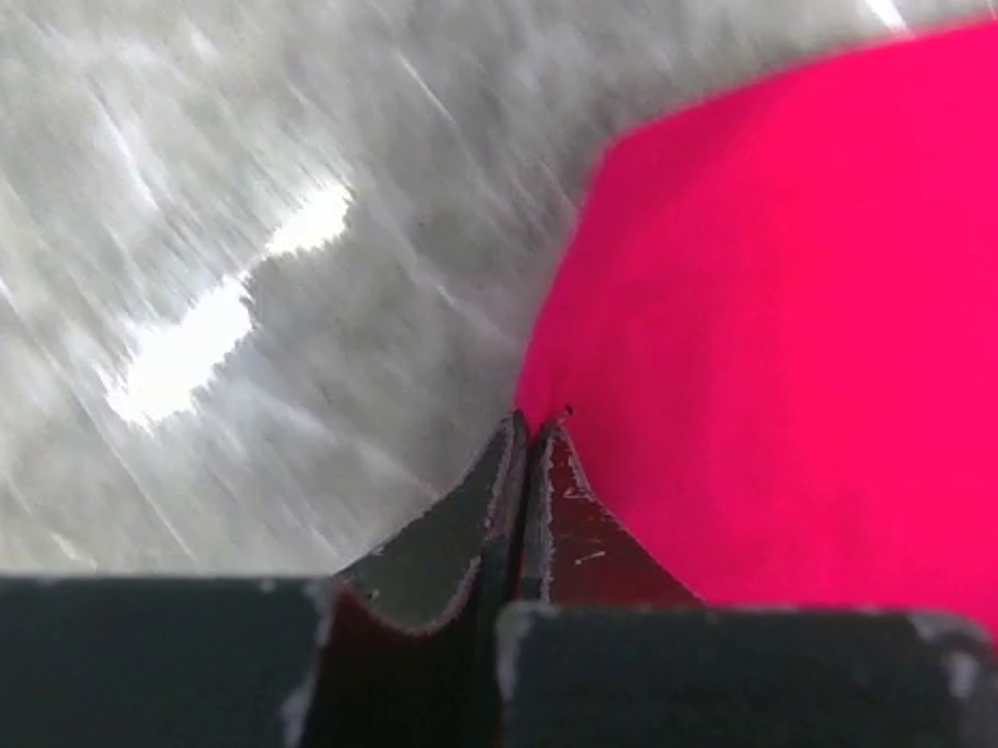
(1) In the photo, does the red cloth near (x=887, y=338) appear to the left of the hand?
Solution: Nope
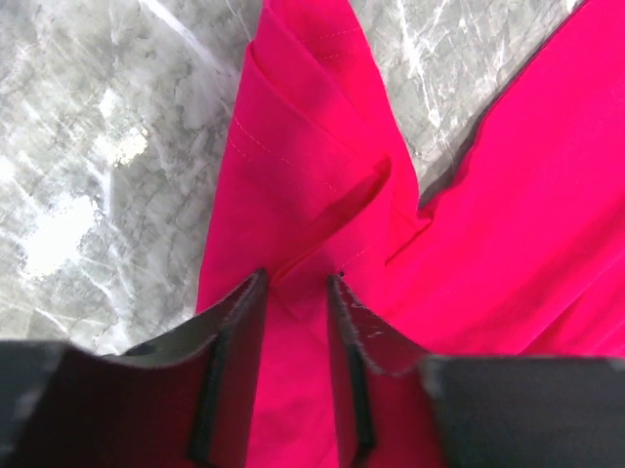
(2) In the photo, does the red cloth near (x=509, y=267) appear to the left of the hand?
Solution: Nope
